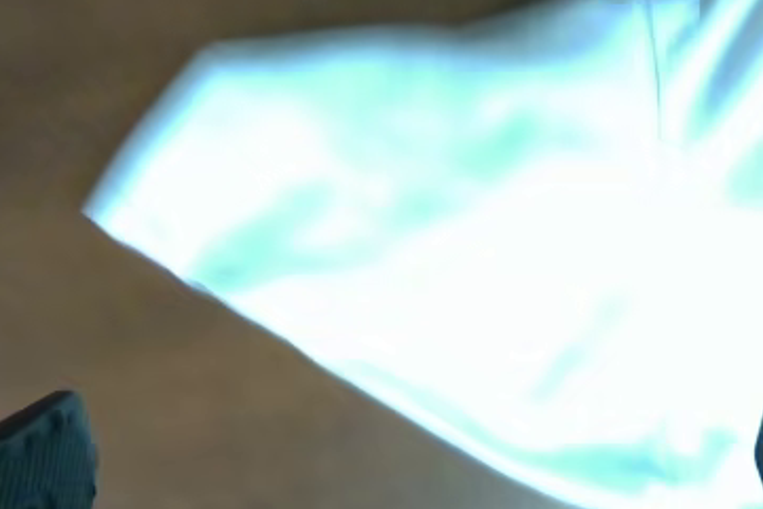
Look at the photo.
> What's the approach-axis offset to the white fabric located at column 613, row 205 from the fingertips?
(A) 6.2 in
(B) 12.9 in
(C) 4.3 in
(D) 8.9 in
(A) 6.2 in
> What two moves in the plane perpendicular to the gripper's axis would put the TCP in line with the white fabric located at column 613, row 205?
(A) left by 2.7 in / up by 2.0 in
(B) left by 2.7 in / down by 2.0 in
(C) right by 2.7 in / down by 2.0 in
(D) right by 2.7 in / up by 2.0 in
(C) right by 2.7 in / down by 2.0 in
